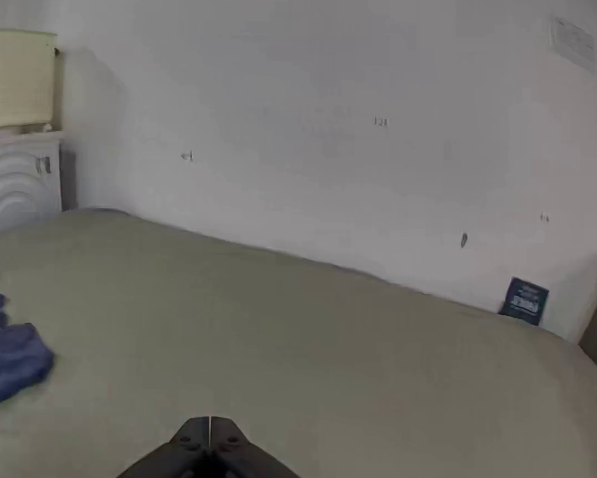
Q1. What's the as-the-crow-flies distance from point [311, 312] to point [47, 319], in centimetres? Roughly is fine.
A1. 53

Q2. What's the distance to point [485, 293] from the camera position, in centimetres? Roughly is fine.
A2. 95

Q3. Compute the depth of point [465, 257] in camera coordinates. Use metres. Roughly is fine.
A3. 0.95

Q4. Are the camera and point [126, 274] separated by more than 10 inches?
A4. yes

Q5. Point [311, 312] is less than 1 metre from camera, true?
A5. yes

